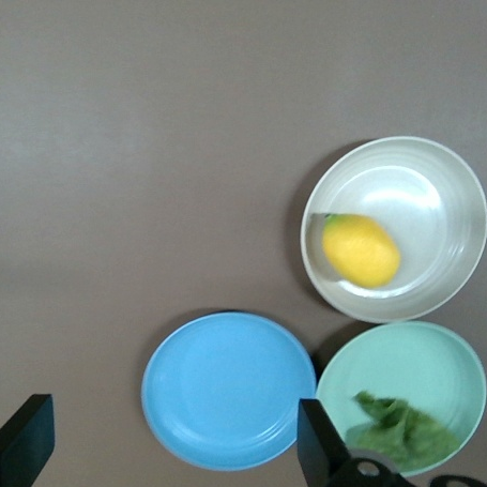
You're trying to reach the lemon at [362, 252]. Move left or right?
right
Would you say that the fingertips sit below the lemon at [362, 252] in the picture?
yes
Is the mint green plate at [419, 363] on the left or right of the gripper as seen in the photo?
right
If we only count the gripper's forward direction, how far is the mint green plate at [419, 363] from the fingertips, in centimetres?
31.6 centimetres
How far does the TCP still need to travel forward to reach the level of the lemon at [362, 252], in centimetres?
24.5 centimetres
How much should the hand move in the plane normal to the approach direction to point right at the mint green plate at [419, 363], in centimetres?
26.5 centimetres right, 8.6 centimetres down
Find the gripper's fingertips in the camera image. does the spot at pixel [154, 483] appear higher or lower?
lower
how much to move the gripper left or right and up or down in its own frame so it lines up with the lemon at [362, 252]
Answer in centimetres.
16.5 centimetres right, 5.0 centimetres up
